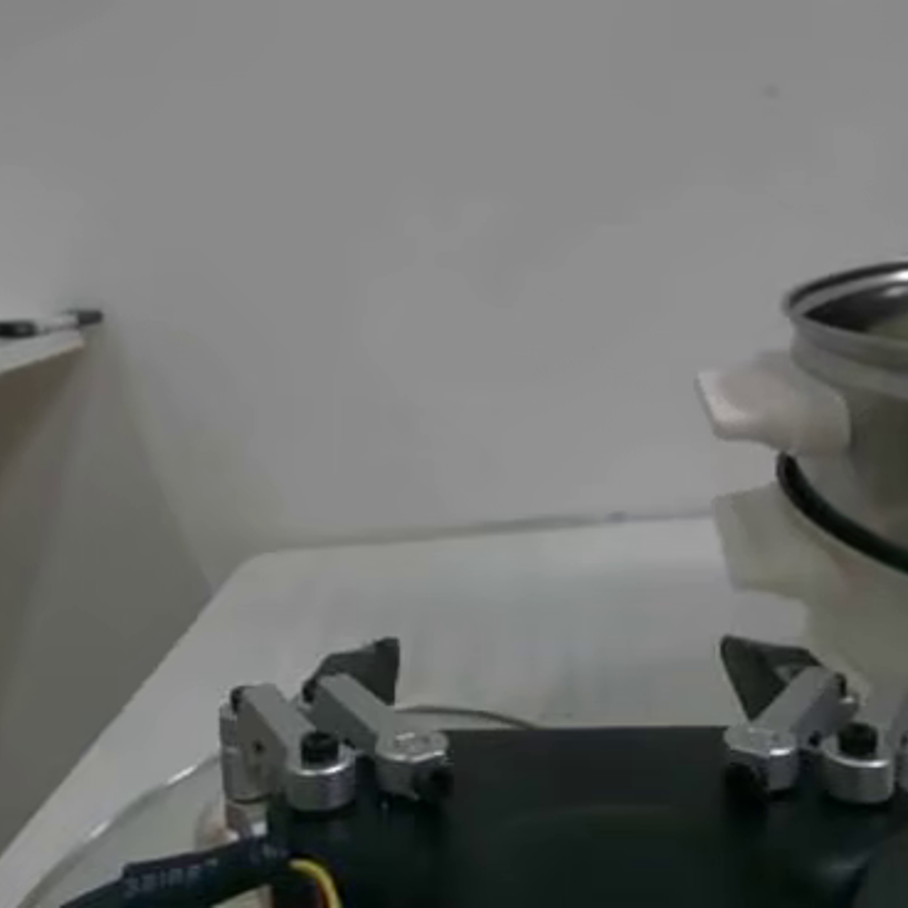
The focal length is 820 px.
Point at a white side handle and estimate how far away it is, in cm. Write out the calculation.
Location: (773, 408)
Endpoints: (701, 402), (842, 402)
Apparent size = 842 - 701 = 141 px
True size ≈ 5.3 cm
Distance = focal length * true size / apparent size = 820 * 5.3 / 141 = 30.8 cm
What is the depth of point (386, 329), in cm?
67.7
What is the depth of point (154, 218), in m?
0.664
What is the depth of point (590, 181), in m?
0.630
